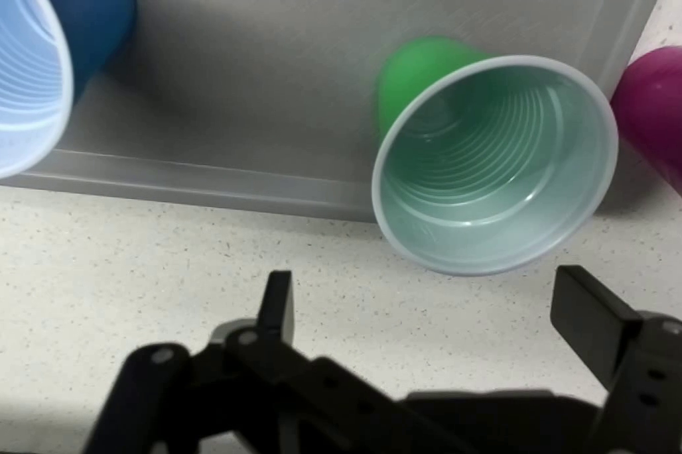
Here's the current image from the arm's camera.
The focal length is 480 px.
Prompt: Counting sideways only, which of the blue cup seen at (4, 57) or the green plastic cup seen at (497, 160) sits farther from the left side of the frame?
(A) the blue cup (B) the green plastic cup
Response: (B) the green plastic cup

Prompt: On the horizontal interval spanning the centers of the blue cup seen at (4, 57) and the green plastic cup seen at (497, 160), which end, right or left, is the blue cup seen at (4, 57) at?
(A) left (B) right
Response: (A) left

